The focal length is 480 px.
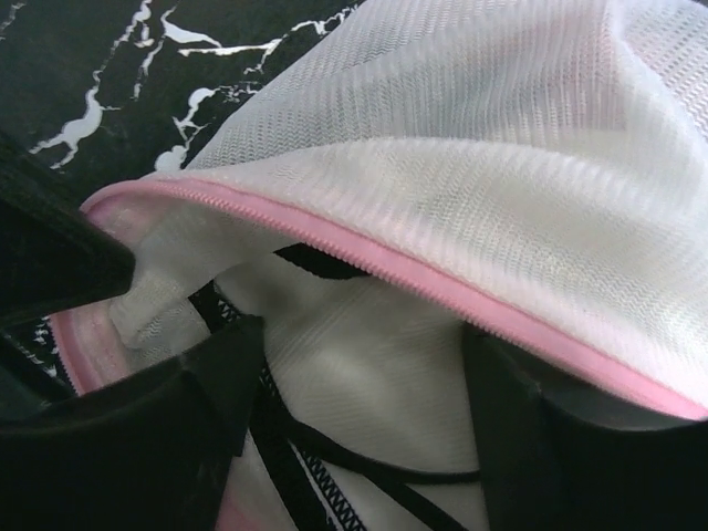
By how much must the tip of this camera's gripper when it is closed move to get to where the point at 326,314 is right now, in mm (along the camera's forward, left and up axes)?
(0, 10, 4)

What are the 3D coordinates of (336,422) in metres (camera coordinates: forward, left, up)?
(0.147, 0.005, -0.048)

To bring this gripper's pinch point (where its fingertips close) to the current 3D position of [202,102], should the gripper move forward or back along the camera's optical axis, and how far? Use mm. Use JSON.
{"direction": "forward", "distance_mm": 31}

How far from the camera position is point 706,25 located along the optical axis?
0.107 meters

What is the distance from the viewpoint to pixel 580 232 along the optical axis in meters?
0.093

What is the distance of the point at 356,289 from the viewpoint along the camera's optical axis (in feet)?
0.481

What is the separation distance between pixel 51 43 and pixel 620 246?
20.0 cm

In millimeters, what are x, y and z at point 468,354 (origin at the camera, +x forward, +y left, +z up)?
(132, -32, -25)

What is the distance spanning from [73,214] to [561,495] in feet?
0.342

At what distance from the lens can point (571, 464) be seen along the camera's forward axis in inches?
2.43

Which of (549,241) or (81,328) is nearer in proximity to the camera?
(549,241)

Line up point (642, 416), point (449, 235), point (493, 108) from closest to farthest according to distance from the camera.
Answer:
1. point (642, 416)
2. point (449, 235)
3. point (493, 108)

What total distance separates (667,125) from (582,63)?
0.023 meters

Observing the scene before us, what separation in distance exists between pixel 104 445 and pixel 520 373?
0.230 ft

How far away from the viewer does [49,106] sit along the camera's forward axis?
182 millimetres

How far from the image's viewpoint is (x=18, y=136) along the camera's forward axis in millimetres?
183

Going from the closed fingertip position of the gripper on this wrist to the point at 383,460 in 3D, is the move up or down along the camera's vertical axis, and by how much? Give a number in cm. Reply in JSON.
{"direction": "down", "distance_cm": 4.0}

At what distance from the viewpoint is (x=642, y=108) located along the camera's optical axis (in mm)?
98

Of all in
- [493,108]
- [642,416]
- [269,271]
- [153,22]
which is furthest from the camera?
[153,22]

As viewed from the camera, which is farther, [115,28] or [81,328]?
[115,28]

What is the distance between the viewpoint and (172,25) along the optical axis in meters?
0.179

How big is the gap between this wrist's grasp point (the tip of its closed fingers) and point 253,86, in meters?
0.098

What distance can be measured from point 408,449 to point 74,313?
0.098m

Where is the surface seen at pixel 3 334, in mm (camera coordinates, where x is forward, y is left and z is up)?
(188, 132, -26)

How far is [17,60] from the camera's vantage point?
0.181 m
